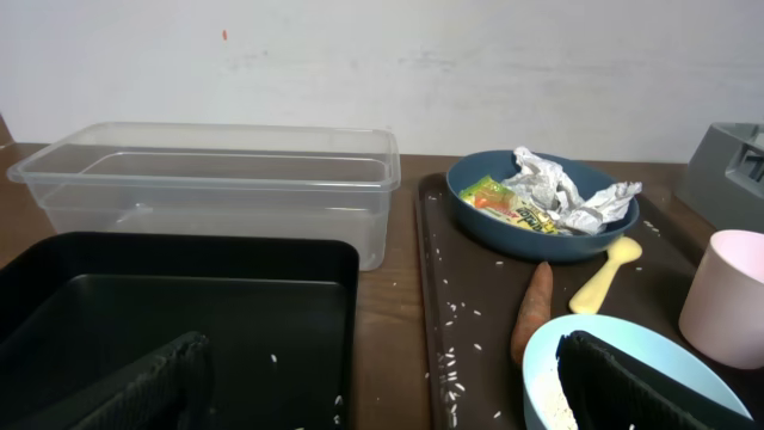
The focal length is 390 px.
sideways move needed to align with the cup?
24.2 centimetres to the right.
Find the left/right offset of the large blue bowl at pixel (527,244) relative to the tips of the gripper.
13.4 centimetres to the right.
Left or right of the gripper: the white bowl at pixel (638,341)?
Right.
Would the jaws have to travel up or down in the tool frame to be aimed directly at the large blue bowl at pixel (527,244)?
Down.
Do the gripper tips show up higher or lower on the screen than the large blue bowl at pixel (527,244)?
Lower.
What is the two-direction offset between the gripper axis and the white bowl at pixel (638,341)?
16.9 centimetres to the right and 11.5 centimetres down.
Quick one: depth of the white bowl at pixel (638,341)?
About 25.6 centimetres.
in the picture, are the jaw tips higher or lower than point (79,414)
Higher.
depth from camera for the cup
About 27.5 centimetres.
